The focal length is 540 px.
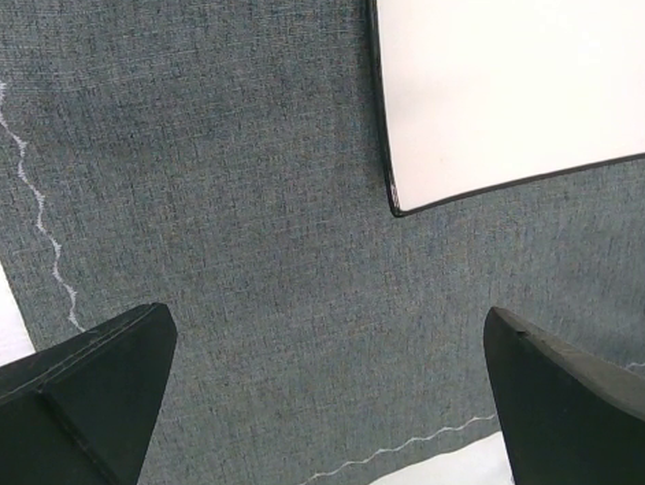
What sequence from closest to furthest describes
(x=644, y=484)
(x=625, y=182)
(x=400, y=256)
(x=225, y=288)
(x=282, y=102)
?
(x=644, y=484) → (x=282, y=102) → (x=225, y=288) → (x=400, y=256) → (x=625, y=182)

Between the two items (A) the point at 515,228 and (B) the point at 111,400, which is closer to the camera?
(B) the point at 111,400

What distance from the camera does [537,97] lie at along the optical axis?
25.4 cm

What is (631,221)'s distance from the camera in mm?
322

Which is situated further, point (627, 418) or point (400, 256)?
point (400, 256)

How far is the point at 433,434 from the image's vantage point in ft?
1.126

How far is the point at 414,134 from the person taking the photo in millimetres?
234

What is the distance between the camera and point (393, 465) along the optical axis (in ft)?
1.120

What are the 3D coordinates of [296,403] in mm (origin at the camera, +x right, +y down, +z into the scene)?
(-14, 89, 294)

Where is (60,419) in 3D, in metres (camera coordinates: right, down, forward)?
(-0.046, 0.031, 0.094)

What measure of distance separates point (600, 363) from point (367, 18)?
0.169 metres

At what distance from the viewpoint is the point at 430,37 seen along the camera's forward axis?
0.227 metres

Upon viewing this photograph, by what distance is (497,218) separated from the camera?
287mm

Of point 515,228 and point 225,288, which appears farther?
point 515,228

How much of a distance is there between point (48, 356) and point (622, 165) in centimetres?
30.7

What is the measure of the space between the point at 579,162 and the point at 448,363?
13.7 cm

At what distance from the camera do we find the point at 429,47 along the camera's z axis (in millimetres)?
229

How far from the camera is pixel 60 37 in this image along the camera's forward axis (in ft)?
0.631

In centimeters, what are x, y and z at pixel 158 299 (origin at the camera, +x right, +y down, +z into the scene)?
(-7.4, 2.6, 24.3)

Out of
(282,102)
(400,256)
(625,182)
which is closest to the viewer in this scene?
(282,102)

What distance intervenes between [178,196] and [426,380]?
0.184 metres

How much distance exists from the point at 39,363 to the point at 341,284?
0.600ft

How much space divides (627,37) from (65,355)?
28.2cm
